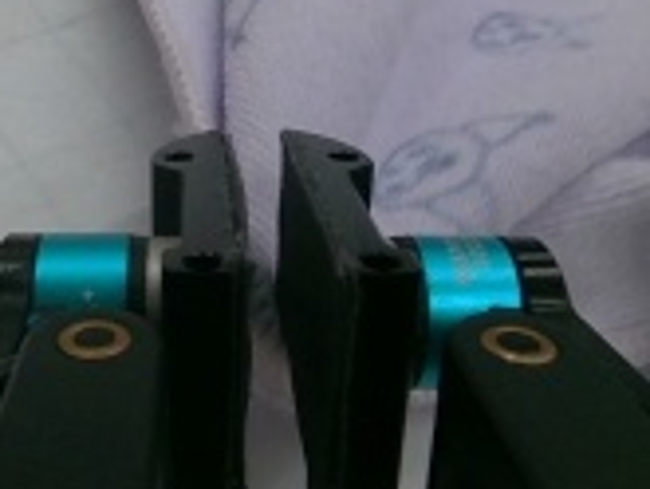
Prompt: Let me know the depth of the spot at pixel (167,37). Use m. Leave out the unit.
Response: 0.141

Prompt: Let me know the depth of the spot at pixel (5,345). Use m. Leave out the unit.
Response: 0.075

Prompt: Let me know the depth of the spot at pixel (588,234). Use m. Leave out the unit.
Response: 0.146

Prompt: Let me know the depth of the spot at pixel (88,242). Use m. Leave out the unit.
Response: 0.084

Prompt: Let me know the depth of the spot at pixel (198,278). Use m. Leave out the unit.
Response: 0.077

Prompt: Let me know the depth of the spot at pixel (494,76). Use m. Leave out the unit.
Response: 0.168

